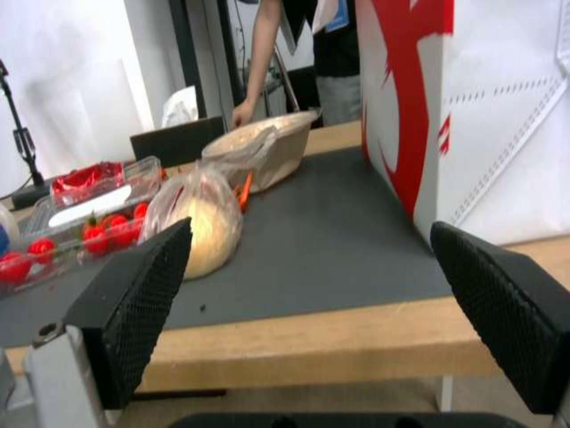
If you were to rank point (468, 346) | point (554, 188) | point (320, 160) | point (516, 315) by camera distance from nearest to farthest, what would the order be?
point (516, 315) → point (468, 346) → point (554, 188) → point (320, 160)

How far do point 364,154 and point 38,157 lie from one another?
1.016m

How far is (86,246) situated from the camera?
0.360 meters

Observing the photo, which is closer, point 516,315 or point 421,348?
point 516,315

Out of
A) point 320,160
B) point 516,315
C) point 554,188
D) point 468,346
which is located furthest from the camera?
point 320,160

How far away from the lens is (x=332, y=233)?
31.1cm

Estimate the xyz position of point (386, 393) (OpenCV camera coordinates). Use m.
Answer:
(0.358, 0.476, 1.027)

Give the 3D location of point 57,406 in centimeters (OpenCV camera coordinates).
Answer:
(-4.4, 2.7, 5.5)

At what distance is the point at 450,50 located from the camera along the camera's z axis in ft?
0.651

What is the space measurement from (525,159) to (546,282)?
0.187 meters

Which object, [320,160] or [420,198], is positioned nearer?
[420,198]

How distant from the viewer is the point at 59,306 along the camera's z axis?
305mm

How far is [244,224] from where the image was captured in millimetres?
376

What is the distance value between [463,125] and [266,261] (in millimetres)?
191

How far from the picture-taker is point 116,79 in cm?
76.9

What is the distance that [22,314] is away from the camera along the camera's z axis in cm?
30.6

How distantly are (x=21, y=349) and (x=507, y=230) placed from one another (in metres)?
0.431

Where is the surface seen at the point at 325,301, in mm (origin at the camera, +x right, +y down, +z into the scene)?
(31, 51, 229)

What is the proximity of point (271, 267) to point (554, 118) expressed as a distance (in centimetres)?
24.6

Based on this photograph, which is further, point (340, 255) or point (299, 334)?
point (340, 255)

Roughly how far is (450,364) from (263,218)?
0.816 feet

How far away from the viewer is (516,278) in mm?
81

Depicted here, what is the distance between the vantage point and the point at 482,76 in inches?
8.05
